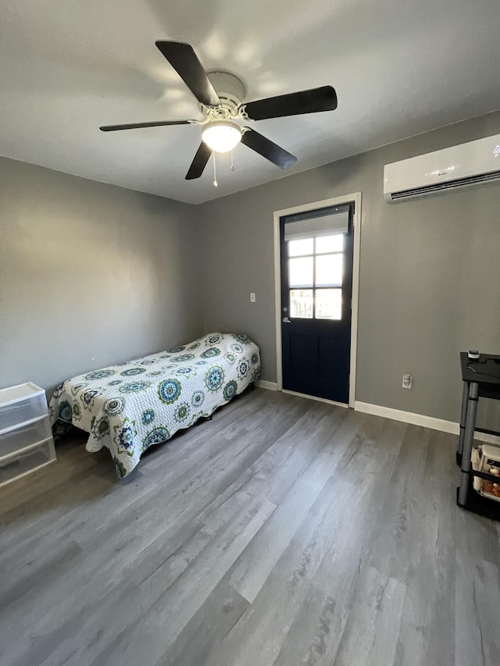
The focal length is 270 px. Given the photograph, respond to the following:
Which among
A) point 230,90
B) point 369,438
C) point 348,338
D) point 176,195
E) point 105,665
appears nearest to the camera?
point 105,665

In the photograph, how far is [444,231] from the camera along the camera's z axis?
83.9 inches

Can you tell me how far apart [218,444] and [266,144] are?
7.22ft

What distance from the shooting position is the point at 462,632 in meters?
1.06

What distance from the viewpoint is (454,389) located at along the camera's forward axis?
2252 mm

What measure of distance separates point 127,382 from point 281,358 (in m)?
1.71

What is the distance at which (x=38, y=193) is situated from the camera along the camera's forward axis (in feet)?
7.54

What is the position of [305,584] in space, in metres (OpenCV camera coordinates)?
(0.25, 1.15, 1.24)

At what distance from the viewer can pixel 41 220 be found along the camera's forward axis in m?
2.34

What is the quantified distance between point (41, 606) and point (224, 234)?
11.0 ft

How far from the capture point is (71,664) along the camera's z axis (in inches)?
39.8

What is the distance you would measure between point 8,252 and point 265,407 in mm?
2644

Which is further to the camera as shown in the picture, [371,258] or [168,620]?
[371,258]

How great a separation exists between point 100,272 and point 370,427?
9.84 feet

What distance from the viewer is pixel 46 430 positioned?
216cm

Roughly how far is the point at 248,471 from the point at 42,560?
47.7 inches

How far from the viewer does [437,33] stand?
124 cm

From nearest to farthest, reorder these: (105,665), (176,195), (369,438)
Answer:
(105,665) → (369,438) → (176,195)

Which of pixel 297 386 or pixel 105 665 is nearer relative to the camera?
pixel 105 665

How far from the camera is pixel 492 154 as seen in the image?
1.77 metres

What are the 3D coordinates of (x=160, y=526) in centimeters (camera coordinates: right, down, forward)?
(-51, 111, 157)

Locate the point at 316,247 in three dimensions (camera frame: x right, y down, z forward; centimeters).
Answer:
(67, -87, 278)

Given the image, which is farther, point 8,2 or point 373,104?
point 373,104
